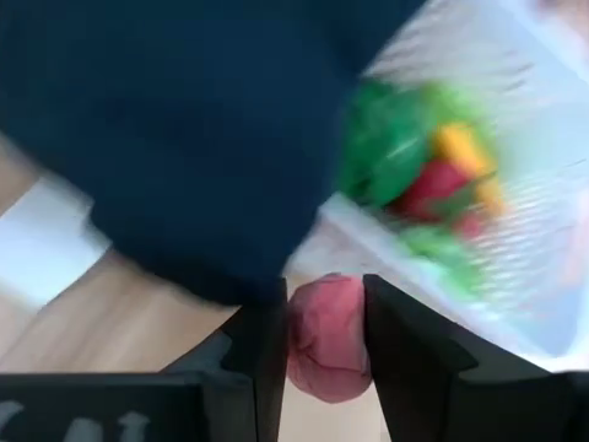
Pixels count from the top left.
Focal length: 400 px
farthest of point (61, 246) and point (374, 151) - point (374, 151)
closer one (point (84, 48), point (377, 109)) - point (84, 48)
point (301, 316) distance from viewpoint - 9.7 centimeters
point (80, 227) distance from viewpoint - 15.3 centimeters
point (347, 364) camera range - 9.3 centimeters
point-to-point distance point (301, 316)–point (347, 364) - 1.6 centimeters
